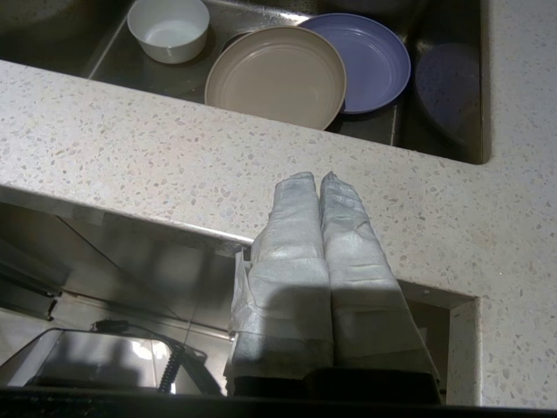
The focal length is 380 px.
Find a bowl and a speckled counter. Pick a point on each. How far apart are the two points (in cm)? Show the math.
Bowl: pixel (169, 29), depth: about 54.5 cm
Speckled counter: pixel (138, 151), depth: about 25.4 cm
Difference across the image: about 23.7 cm
Depth difference = 54.5 - 25.4 = 29.1 cm
Total distance = sqrt(difference across the image^2 + depth difference^2) = sqrt(23.7^2 + 29.1^2) = 37.5 cm
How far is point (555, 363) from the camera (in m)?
0.214
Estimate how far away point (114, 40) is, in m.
0.566
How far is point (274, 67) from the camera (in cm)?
52.0
